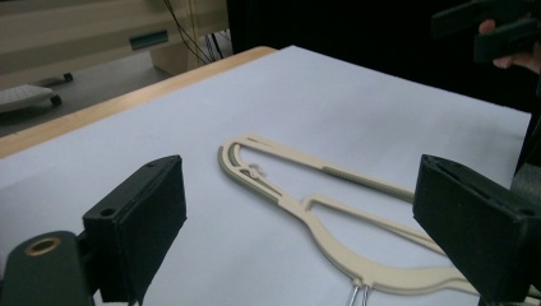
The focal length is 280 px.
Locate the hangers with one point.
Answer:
(306, 208)

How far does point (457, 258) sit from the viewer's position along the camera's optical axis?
0.077m

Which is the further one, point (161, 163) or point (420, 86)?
point (420, 86)

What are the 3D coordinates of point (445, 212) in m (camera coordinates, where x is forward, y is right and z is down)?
(0.080, 0.051, 0.017)

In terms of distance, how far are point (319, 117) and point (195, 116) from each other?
19.5 centimetres

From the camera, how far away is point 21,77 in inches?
44.29

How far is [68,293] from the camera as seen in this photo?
0.153 feet

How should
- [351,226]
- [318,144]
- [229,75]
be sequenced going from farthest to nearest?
1. [229,75]
2. [318,144]
3. [351,226]

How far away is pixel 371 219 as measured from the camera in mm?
281

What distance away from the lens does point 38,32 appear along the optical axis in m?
1.108

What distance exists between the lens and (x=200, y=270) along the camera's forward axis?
9.51 inches

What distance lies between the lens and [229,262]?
24.8cm

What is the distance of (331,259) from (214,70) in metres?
0.496

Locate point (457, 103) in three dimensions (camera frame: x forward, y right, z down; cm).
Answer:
(47.8, 32.4, -8.6)

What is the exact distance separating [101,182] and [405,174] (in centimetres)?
36.4

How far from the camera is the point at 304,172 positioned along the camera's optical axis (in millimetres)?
339

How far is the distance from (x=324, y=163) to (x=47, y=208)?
313 millimetres

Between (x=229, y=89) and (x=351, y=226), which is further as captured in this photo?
(x=229, y=89)
